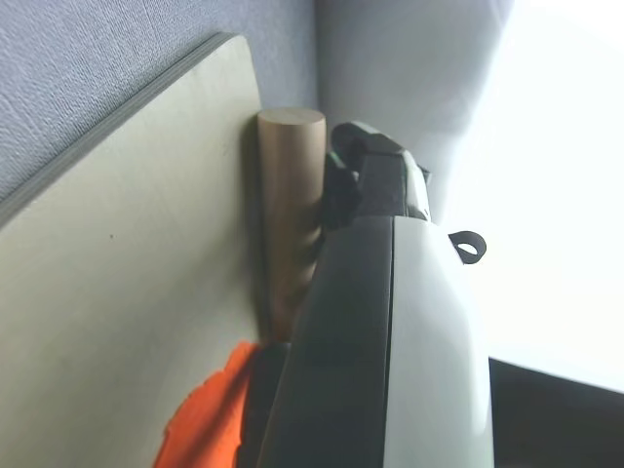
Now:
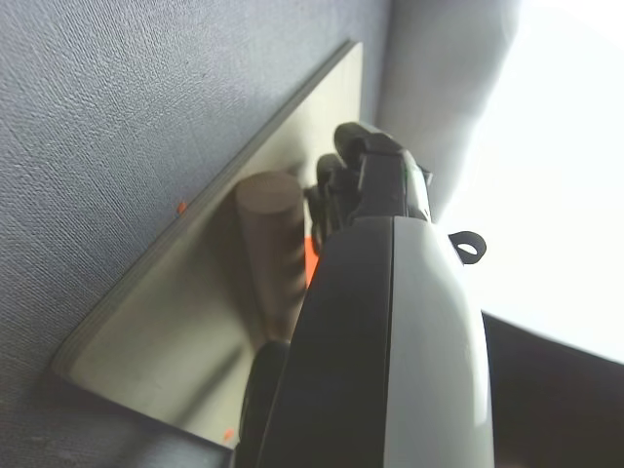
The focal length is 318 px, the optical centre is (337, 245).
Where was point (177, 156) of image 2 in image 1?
out of view
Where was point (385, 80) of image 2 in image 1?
[323, 94]
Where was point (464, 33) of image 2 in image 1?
[430, 15]
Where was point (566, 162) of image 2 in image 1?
[582, 185]
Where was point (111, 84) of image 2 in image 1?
out of view
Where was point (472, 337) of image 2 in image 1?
on the gripper
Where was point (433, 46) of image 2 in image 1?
[385, 39]
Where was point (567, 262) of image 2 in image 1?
[582, 299]
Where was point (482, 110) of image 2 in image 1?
[465, 126]
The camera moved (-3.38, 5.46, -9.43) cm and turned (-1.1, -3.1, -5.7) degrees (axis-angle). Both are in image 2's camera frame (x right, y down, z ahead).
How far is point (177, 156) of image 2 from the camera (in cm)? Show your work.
In image 1: out of view, so can't triangulate
Depth ≈ 10.0 cm
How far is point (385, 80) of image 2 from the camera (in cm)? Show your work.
In image 1: (323, 94)
Lens distortion: small
Corrected for the turn = (323, 94) rotated by (1.1, 3.1, 5.7) degrees = (356, 87)
Parallax in x = 356 - 385 = -29 px
Pixels from centre = 356 - 337 = 19 px
Depth = (focal length * move right - pixels from centre * move ahead) / parallax = (318 * (-3.38) - 19 * (-9.43)) / (-29) = (-1074.84 - (-179.17)) / (-29) = -895.67 / (-29) = 30.9 cm
